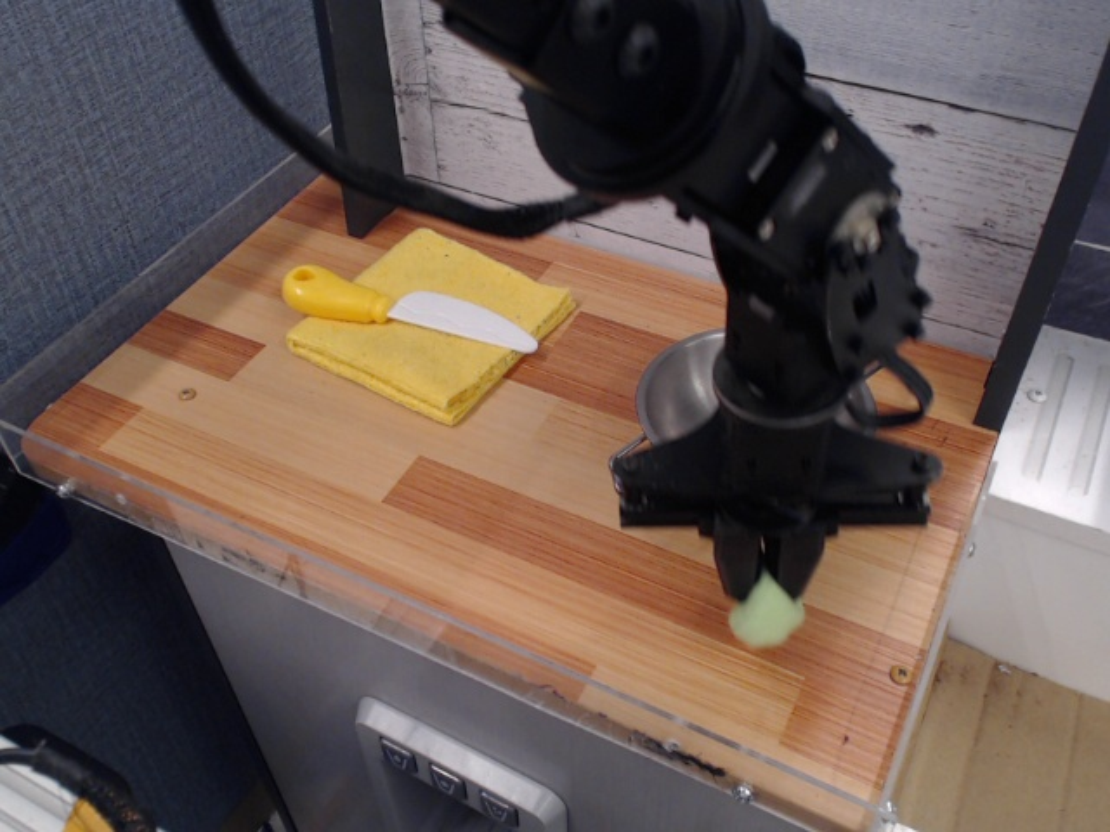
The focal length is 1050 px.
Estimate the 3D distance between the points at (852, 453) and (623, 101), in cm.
19.6
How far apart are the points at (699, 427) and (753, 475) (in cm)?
3.3
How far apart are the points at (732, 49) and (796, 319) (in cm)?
10.5
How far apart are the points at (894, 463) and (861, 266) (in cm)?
10.4
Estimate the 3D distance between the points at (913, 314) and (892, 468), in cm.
6.5
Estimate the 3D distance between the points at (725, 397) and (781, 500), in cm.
4.9
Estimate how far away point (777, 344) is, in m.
0.28
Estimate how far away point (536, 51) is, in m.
0.16
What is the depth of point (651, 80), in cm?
17.8
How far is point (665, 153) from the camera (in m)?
0.19
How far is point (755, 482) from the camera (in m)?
0.33
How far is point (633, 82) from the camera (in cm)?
17.6
